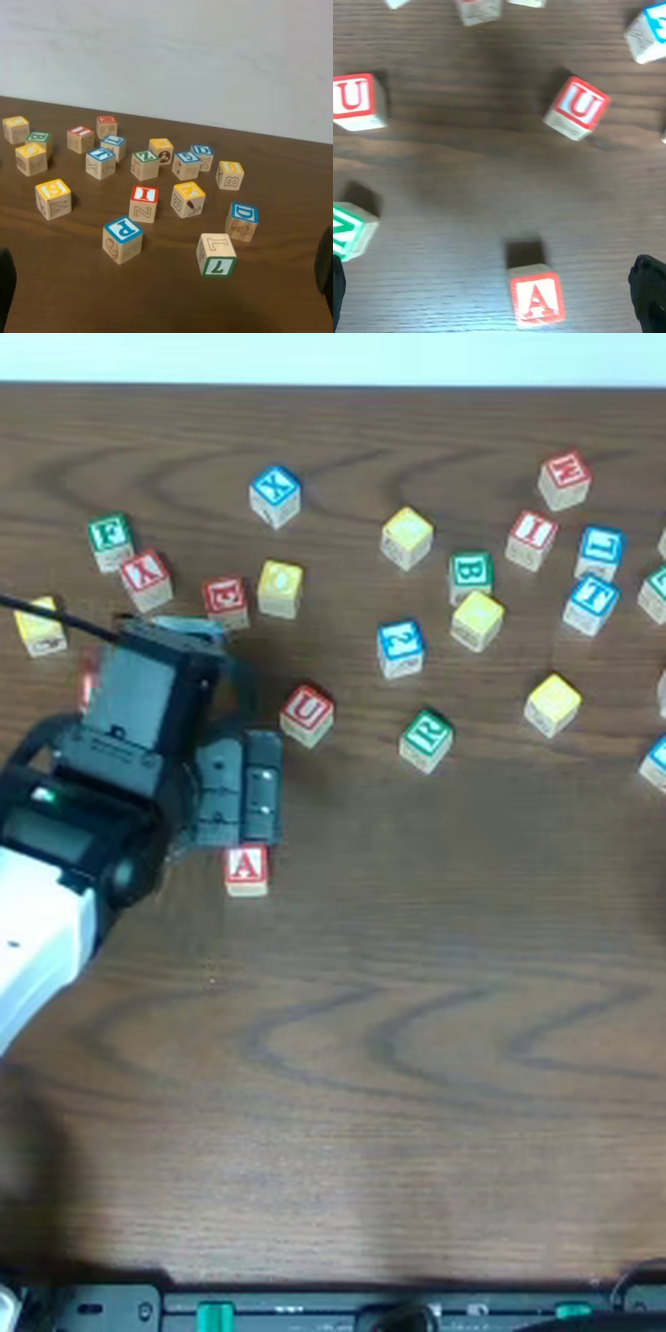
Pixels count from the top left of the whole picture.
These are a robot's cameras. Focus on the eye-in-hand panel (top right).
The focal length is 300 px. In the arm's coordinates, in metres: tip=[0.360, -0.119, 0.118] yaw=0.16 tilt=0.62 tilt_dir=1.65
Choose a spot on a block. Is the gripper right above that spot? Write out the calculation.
Block: at (536, 296)
Going straight down, the gripper lands at: (473, 242)
Offset right in the image ≈ 0.040 m
Offset up in the image ≈ -0.031 m
Image right, in the arm's axes = (cos(yaw), sin(yaw)) = (cos(0.16), sin(0.16)) = (0.987, 0.159)
Image up, in the arm's axes = (-sin(yaw), cos(yaw)) = (-0.159, 0.987)
Move = offset right × image right + offset up × image up = 0.040 × (0.987, 0.159) + (-0.031) × (-0.159, 0.987) = (0.044, -0.024) m
Target = tip + move = (0.360, -0.119) + (0.044, -0.024) = (0.404, -0.143) m
Length of the move = √(0.044² + (-0.024)²) = 0.050 m
Lined up (within 0.02 m)? 0.050 ≥ 0.02, so no
